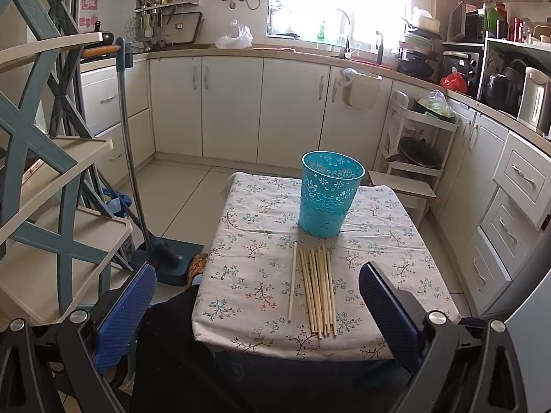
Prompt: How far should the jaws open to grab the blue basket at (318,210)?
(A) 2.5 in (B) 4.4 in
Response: (B) 4.4 in

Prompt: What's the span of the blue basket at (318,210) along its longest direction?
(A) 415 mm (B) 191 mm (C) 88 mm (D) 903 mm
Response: (B) 191 mm

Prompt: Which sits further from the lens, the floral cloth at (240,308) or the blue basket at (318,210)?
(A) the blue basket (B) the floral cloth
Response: (A) the blue basket

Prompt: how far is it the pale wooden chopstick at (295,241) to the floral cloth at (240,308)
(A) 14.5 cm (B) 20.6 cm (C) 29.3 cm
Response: (B) 20.6 cm

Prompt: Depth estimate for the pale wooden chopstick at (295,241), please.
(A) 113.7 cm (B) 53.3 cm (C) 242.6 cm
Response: (B) 53.3 cm

